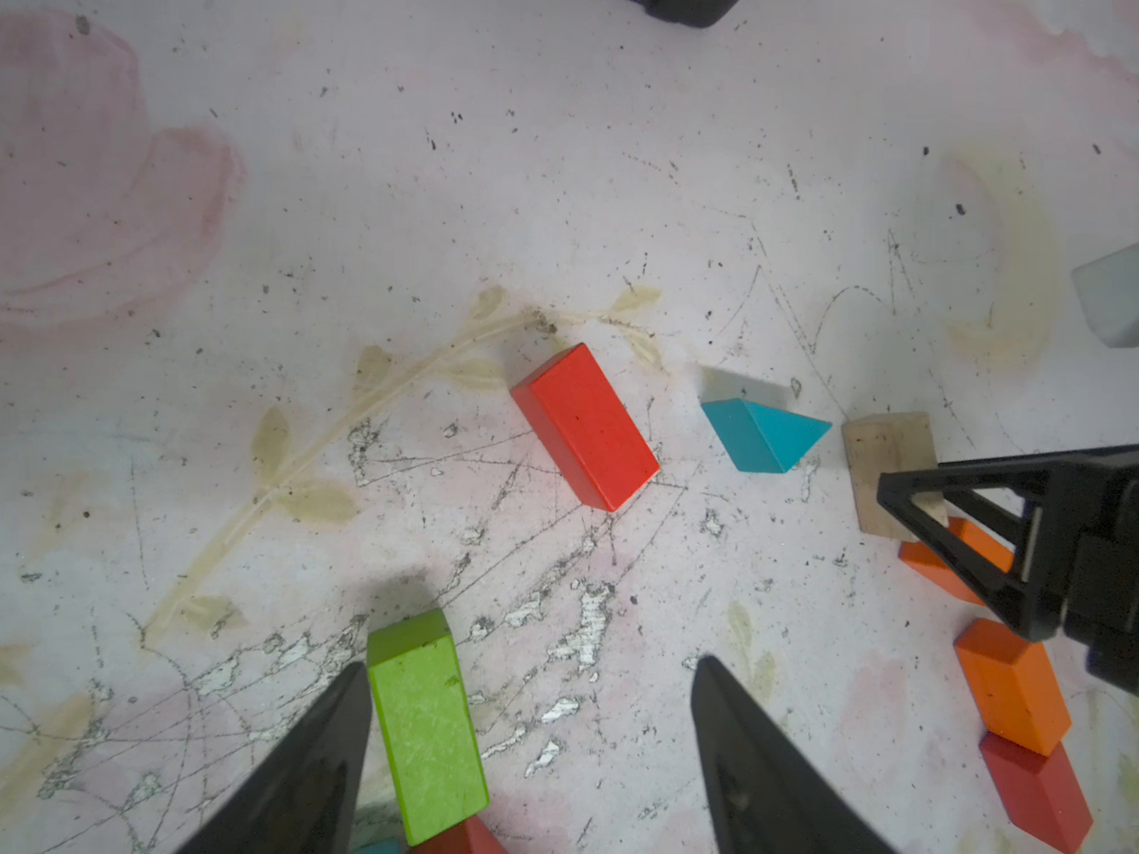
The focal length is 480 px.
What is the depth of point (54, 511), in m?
0.159
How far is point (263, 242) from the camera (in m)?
0.184
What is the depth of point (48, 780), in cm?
15.5
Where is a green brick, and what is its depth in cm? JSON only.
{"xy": [430, 724], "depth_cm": 16.6}
